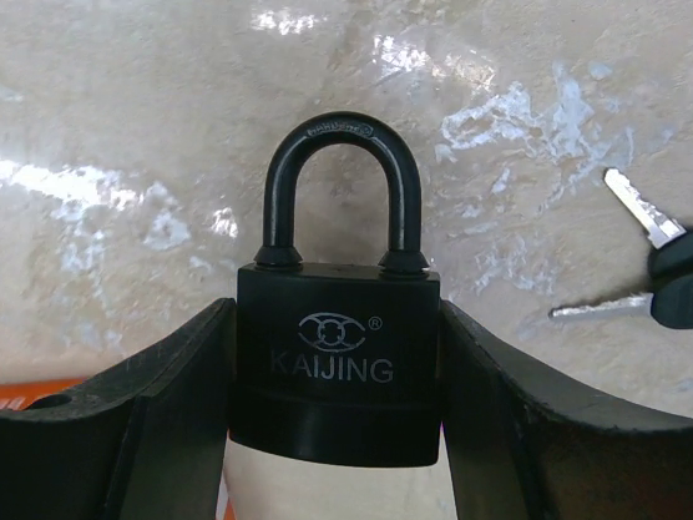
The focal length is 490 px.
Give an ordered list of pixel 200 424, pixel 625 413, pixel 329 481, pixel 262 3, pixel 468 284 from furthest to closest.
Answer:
1. pixel 329 481
2. pixel 468 284
3. pixel 262 3
4. pixel 200 424
5. pixel 625 413

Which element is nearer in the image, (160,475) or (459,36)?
(160,475)

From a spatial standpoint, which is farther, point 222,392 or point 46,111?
point 46,111

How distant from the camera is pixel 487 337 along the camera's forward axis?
112mm

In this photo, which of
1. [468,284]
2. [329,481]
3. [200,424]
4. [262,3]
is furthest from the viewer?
[329,481]

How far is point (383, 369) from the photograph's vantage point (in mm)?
117

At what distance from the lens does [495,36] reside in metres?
0.15

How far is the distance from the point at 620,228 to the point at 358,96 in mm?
106

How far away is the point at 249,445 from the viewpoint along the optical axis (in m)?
0.12

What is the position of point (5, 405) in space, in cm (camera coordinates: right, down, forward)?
(-12.5, 5.4, 17.8)

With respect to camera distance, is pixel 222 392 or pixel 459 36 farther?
pixel 459 36

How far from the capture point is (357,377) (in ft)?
0.39

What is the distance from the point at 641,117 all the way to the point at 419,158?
76mm

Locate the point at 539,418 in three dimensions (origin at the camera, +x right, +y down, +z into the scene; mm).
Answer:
(28, 23, 72)

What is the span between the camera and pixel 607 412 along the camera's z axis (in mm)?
68

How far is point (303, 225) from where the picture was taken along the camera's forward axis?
6.78 inches

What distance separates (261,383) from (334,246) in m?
0.07

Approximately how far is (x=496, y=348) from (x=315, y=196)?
88 millimetres

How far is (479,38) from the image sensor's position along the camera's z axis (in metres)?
0.15

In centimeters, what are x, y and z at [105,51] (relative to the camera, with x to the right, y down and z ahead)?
(-7.5, -6.5, 14.9)

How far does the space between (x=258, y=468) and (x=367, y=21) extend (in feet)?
0.59

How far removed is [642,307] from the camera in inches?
7.27

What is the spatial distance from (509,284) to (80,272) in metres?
0.16
